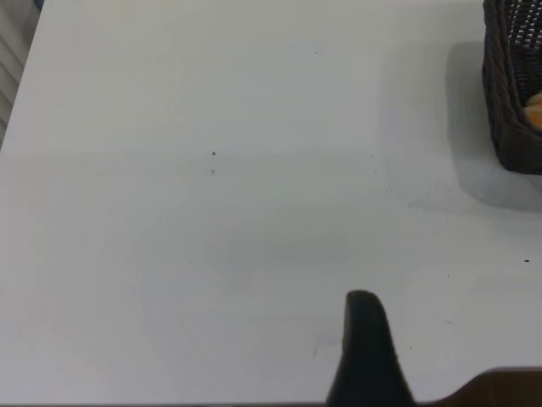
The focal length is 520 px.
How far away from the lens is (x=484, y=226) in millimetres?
464

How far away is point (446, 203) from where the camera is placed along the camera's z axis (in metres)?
0.48

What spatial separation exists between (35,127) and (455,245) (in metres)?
0.42

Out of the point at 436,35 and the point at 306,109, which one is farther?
the point at 436,35

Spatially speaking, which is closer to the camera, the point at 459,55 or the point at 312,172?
the point at 312,172

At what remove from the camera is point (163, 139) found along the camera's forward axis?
0.52 metres

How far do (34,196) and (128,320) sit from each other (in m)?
0.16

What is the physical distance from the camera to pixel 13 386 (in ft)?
1.37

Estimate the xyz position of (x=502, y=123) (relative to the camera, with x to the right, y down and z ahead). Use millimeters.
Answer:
(182, -70, 421)

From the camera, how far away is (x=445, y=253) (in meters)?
0.45

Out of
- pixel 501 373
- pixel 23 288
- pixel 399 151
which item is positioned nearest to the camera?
pixel 501 373

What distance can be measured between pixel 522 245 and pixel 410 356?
0.14 metres

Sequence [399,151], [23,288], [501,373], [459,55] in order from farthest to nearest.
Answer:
[459,55] > [399,151] > [23,288] > [501,373]

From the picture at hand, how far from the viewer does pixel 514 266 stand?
0.45 meters

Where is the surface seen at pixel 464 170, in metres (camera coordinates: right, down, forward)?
(0.176, -0.037, 0.491)

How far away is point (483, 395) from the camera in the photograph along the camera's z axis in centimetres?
40.2

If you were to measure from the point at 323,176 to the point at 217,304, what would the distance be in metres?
0.16

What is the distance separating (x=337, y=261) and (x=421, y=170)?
0.404 ft

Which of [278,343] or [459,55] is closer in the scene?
[278,343]

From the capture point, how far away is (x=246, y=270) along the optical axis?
45.3 centimetres

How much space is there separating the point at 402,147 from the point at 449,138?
46 millimetres

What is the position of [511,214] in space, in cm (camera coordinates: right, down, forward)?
(21.0, 0.5, 46.8)

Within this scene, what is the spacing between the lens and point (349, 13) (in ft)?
1.93
